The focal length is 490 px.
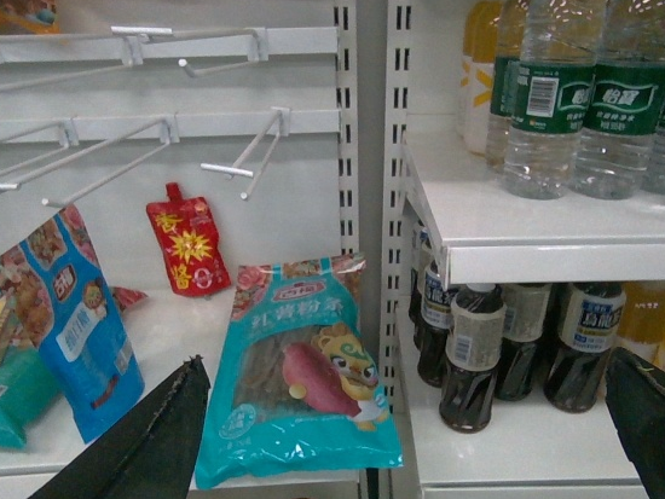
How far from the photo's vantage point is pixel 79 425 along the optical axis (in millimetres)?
504

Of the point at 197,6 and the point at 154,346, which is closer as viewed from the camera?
the point at 197,6

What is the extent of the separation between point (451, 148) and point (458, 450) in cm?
36.8

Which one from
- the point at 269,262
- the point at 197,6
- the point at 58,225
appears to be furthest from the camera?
the point at 269,262

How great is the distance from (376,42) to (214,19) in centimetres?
20.6

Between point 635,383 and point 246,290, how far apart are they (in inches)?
27.17

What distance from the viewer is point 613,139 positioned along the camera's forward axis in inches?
16.52

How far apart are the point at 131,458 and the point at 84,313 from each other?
496 millimetres

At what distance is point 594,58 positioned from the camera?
1.311ft

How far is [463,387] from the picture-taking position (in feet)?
1.787

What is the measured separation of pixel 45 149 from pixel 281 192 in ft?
1.046

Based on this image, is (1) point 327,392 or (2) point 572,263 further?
(1) point 327,392

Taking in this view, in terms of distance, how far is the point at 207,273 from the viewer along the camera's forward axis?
2.487 feet

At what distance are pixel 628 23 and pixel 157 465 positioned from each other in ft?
1.533

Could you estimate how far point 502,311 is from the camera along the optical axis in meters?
0.507

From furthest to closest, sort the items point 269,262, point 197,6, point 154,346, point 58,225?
1. point 269,262
2. point 154,346
3. point 197,6
4. point 58,225

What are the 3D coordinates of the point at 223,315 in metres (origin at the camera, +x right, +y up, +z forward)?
(-0.162, -0.100, 0.726)

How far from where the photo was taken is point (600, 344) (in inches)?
21.26

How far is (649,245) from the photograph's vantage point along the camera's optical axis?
0.370 metres

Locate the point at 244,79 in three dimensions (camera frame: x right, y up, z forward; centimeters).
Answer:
(-11.3, 22.1, 64.5)

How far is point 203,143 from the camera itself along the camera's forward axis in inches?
26.94

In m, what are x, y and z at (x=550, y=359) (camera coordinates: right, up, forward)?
(0.276, -0.140, 0.593)

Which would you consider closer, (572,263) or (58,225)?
(572,263)
